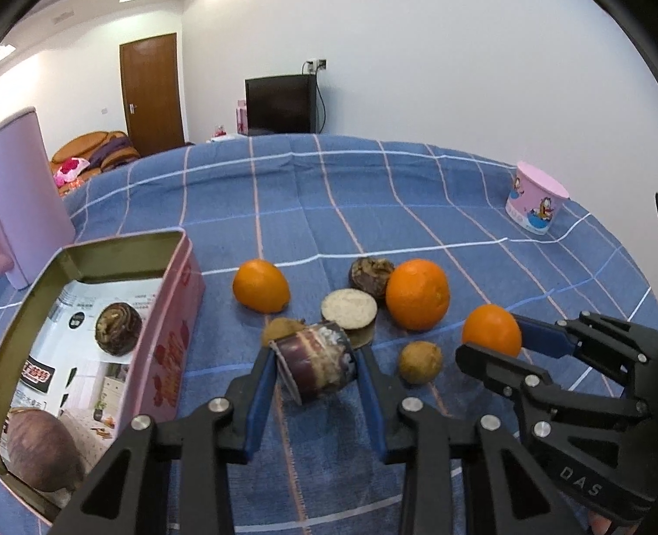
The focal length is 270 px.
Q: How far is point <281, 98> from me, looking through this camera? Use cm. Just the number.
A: 145
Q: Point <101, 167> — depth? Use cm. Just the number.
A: 194
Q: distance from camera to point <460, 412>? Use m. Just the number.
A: 0.12
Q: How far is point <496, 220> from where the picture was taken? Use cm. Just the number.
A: 33
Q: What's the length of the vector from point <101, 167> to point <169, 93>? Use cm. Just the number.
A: 172
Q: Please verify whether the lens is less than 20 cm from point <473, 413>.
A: yes
